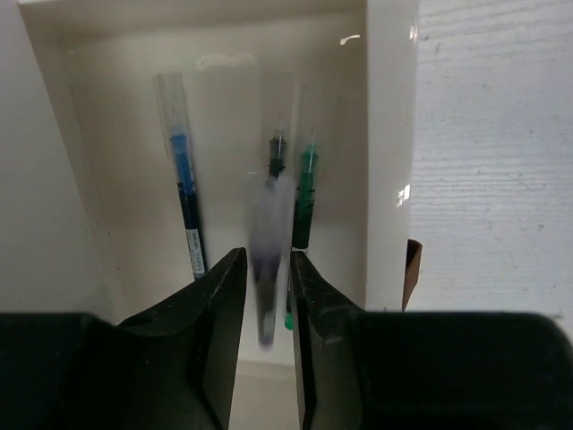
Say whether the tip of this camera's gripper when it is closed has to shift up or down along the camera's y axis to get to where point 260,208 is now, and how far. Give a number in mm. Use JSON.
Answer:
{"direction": "up", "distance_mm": 23}

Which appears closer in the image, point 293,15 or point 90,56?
point 293,15

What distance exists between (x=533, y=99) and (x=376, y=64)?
0.107 meters

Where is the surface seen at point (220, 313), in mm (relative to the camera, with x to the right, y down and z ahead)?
(-16, 26, 97)

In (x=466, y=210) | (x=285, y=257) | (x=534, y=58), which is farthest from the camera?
(x=285, y=257)

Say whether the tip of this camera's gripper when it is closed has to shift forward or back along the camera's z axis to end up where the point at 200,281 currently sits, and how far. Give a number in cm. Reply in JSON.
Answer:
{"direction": "back", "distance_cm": 4.3}

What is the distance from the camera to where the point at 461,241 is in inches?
7.64

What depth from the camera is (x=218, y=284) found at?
4.01 inches

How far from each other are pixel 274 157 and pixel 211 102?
4.6 cm

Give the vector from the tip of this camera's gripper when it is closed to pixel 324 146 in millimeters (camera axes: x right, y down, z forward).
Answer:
(29, -55, 39)

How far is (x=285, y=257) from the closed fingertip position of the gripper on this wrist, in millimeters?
68

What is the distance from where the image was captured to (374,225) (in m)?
0.121

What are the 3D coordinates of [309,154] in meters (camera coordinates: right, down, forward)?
(0.015, -0.033, 0.183)

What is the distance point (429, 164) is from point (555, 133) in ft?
0.187

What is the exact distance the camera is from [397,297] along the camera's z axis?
13.0 centimetres

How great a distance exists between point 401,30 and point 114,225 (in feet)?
0.686

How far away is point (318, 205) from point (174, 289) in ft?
0.393

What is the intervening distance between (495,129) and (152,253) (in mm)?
214

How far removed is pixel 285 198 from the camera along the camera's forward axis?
20.2cm

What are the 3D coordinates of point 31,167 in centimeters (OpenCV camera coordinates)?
(-8.5, -1.7, 11.9)

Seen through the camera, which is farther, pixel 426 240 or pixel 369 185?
pixel 426 240

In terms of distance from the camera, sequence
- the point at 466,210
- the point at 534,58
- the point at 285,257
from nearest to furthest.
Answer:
the point at 534,58, the point at 466,210, the point at 285,257

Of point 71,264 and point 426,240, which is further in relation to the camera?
point 426,240

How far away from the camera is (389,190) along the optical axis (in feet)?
0.379

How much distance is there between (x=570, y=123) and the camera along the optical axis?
0.530 feet

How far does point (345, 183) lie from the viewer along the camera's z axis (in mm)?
194

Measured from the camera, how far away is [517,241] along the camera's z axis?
0.188 metres
